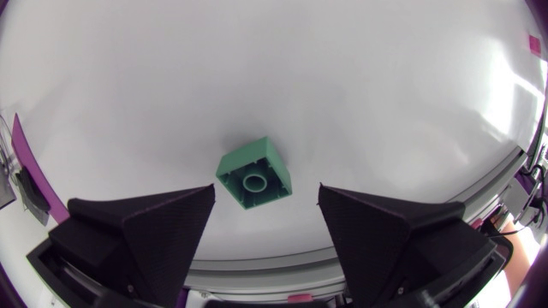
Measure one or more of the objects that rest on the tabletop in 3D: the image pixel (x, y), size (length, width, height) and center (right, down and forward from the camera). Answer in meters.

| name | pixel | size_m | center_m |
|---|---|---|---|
| green plastic block | [254, 173] | [0.036, 0.034, 0.022] | [-0.010, 0.011, 0.115] |

